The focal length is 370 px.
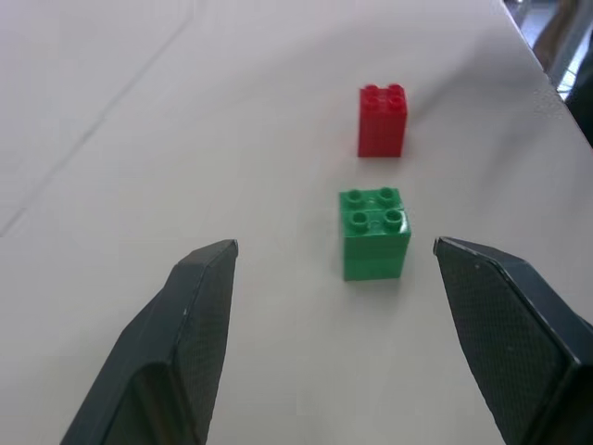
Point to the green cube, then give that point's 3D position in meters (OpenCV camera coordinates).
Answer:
[374,232], at (0.036, 0.004, 0.170)

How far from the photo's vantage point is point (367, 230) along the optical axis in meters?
0.170

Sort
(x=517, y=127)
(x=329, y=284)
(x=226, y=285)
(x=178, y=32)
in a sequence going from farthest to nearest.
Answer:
(x=178, y=32) > (x=517, y=127) > (x=329, y=284) > (x=226, y=285)

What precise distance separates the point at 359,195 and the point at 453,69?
22.0 centimetres

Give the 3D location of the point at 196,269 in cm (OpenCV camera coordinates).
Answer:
(-2.0, 0.9, 7.4)

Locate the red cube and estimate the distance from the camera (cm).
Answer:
(384, 120), 23.4 cm

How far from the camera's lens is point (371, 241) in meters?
0.171

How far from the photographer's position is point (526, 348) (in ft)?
0.209

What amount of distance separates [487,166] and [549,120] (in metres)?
0.079

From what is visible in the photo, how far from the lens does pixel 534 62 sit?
32.7 cm

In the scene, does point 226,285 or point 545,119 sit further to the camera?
point 545,119

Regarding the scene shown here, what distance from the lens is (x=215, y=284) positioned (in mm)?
78

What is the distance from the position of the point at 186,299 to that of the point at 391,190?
0.137 m

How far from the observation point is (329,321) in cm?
17.9

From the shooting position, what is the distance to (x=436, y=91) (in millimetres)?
305

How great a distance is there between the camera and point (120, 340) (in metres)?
0.061

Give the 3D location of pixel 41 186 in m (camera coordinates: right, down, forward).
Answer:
(-0.200, -0.029, 0.282)

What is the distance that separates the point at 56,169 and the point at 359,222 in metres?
0.260

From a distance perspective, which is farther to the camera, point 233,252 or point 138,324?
point 233,252
